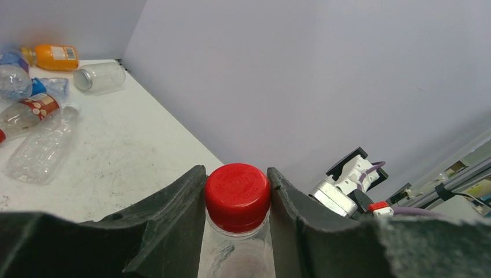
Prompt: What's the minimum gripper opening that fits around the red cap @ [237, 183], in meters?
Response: Something like 0.030 m.

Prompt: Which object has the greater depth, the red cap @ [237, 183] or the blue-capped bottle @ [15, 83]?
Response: My answer is the blue-capped bottle.

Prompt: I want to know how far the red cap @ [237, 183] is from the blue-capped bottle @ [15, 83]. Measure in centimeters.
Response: Just about 58.6 cm.

